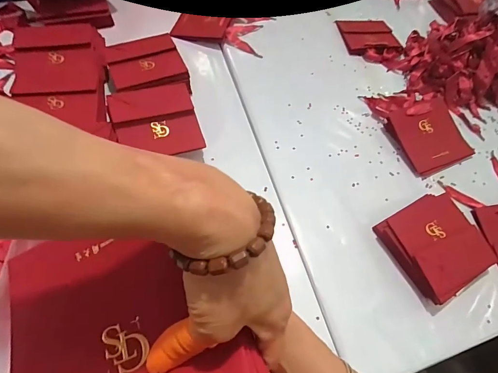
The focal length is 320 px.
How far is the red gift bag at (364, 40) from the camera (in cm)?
82.2
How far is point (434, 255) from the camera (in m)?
0.52
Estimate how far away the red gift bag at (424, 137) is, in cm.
67.7
